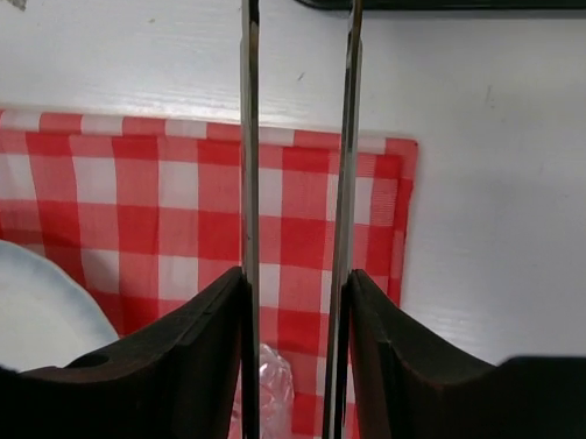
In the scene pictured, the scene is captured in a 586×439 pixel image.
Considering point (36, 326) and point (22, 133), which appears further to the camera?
point (36, 326)

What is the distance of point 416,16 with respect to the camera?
27.0 cm

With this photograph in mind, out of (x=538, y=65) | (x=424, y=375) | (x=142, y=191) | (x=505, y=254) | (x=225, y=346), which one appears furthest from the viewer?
(x=142, y=191)

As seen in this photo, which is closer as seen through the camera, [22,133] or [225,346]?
[225,346]

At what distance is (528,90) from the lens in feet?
0.878

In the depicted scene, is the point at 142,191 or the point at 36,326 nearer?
the point at 142,191

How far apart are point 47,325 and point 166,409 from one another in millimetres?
314

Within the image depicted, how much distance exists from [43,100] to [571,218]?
35.6 centimetres

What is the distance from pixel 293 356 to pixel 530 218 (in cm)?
18.2

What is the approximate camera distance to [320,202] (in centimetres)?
28.9

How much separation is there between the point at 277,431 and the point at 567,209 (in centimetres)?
24.7

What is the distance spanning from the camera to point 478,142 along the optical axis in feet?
0.911

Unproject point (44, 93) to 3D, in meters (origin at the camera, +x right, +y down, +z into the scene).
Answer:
(-0.169, -0.086, 0.317)

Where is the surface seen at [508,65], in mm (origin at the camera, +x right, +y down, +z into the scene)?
(130, -93, 267)

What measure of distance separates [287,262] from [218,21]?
0.160 metres

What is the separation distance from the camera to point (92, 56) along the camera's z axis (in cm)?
30.7

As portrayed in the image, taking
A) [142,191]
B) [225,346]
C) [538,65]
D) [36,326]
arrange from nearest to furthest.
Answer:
[225,346] < [538,65] < [142,191] < [36,326]

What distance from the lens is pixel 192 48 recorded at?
29.6cm

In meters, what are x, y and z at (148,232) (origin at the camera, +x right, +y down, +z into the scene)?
(-0.098, 0.009, 0.315)

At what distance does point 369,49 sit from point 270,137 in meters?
0.082

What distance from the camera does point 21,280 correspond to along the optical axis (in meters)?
0.306

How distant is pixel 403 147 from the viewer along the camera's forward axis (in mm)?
277

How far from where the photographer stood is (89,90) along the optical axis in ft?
1.021
